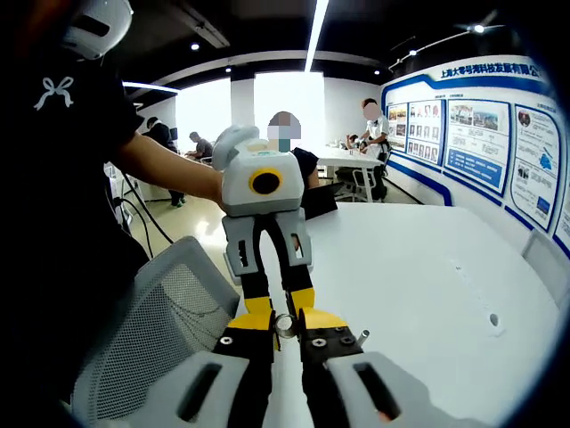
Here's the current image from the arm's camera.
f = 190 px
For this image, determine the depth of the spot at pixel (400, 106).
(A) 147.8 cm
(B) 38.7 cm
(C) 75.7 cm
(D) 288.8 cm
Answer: D
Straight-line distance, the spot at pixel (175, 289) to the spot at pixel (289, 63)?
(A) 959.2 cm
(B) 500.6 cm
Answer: B
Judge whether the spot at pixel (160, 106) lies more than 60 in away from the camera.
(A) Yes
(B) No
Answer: A
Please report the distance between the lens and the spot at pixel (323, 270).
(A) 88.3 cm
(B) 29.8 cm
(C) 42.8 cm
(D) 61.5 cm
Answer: C
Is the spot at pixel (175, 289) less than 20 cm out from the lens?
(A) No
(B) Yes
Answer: A
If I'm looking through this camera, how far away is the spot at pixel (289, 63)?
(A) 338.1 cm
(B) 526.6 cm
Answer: A
